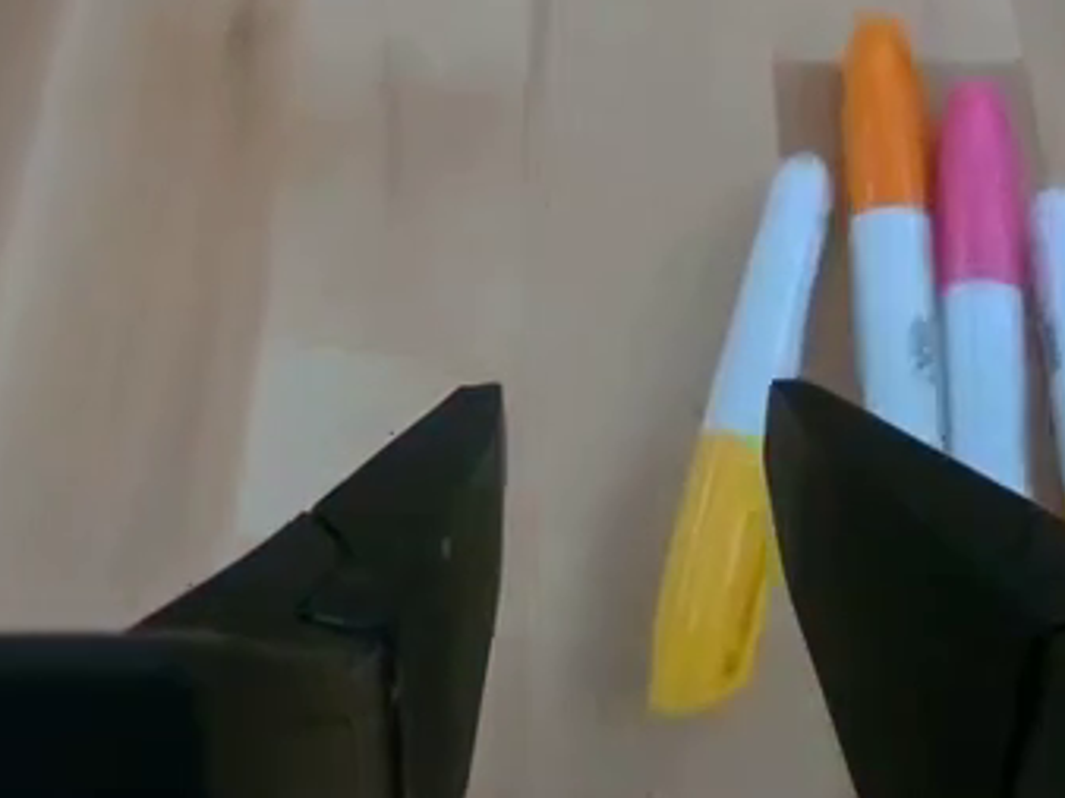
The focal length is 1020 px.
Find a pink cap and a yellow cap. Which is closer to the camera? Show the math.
Pink cap: pixel (981, 234), depth ≈ 16.0 cm
Yellow cap: pixel (716, 566), depth ≈ 14.0 cm
Depths: 14.0 < 16.0
Answer: yellow cap
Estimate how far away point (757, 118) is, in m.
0.181
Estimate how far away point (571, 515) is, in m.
0.152
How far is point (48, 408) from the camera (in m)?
0.157
